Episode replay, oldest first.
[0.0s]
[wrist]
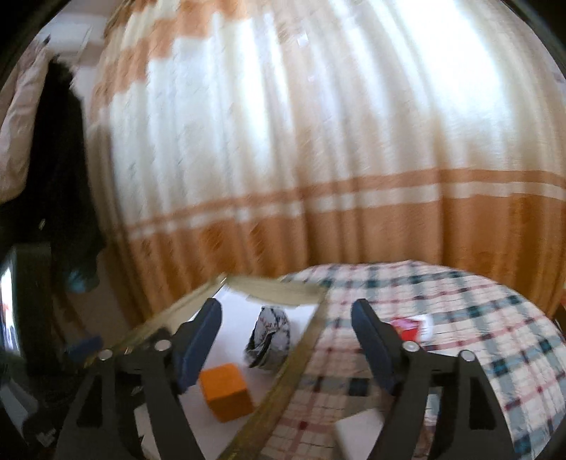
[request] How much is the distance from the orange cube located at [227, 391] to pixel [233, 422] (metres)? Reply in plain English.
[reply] Straight-line distance, the orange cube located at [227, 391] to pixel [233, 422]: 0.041 meters.
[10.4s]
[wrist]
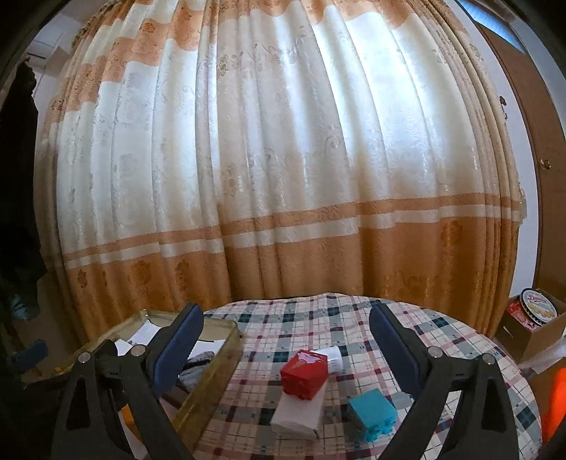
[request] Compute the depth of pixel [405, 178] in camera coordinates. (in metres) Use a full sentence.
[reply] Seen from the camera, pixel [405, 178] lies at a depth of 0.497 meters.
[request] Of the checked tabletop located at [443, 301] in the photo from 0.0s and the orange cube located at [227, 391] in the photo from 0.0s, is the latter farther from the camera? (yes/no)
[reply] No
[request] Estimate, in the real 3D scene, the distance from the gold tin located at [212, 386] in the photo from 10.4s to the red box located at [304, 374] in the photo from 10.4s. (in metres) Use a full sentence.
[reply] The Euclidean distance from the gold tin located at [212, 386] in the photo from 10.4s to the red box located at [304, 374] in the photo from 10.4s measures 0.103 meters.
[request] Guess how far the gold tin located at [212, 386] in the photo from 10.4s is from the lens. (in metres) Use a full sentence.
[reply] From where the picture was taken, the gold tin located at [212, 386] in the photo from 10.4s is about 0.187 meters away.
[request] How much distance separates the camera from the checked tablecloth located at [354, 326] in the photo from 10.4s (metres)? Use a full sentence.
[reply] The distance between the lens and the checked tablecloth located at [354, 326] in the photo from 10.4s is 0.318 meters.
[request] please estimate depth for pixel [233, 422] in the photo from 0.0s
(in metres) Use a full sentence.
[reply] Pixel [233, 422] in the photo from 0.0s has a depth from the camera of 0.144 meters.
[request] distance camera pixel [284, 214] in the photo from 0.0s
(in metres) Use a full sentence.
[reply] Relative to the camera, pixel [284, 214] in the photo from 0.0s sits at a depth of 0.540 meters.
